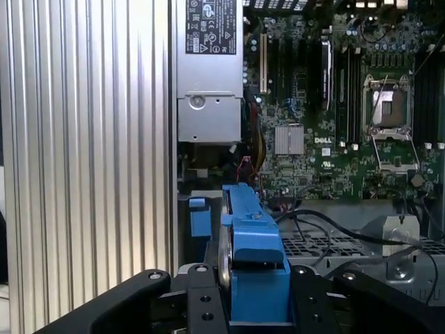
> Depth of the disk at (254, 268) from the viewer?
4.3 in
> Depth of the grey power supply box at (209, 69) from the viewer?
10.6 in
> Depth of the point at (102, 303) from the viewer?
3.5 in
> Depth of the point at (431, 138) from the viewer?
16.5 in
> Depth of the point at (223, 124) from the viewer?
10.8 in
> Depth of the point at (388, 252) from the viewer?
13.7 in
